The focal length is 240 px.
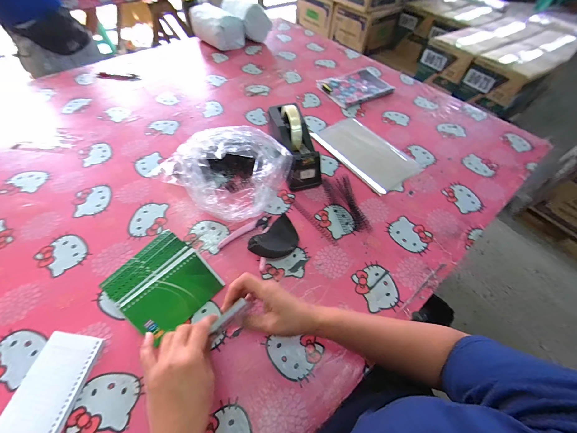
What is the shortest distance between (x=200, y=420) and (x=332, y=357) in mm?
202

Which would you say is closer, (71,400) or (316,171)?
(71,400)

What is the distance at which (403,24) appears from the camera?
1.803m

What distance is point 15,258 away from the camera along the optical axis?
0.443 metres

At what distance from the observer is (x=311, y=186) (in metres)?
0.567

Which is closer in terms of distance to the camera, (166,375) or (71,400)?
(166,375)

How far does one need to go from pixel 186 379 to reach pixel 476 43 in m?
1.897

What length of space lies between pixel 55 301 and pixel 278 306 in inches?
15.17

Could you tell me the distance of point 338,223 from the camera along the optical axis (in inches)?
20.07

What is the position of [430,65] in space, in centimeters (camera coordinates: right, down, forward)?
(80.2, -84.8, 137.3)

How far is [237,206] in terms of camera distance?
0.504 metres

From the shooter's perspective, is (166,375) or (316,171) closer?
(166,375)

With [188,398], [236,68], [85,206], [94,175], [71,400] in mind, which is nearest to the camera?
[188,398]

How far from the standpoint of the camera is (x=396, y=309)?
419 mm

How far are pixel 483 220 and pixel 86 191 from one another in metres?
0.861

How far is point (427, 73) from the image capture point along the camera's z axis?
139.4 cm

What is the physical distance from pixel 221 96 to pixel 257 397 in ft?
2.542

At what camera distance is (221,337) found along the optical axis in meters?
0.385

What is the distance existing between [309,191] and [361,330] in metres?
0.317

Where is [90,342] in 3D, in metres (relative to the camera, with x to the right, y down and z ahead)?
(-0.298, 0.190, 0.367)

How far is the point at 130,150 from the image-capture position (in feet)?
2.000

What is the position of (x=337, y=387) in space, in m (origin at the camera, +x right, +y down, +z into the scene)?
(0.071, 0.250, 0.356)

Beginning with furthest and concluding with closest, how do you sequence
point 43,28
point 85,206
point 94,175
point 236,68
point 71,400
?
point 43,28
point 236,68
point 94,175
point 85,206
point 71,400
